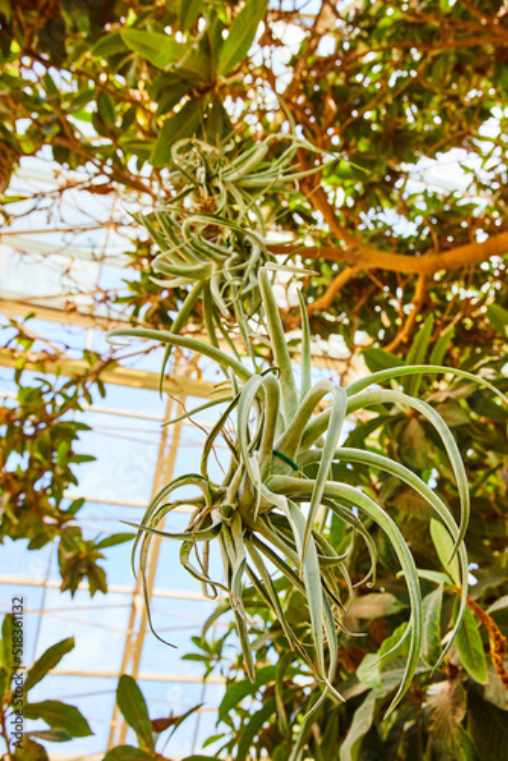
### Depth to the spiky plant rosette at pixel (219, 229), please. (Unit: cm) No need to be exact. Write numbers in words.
One hundred forty-six centimetres.

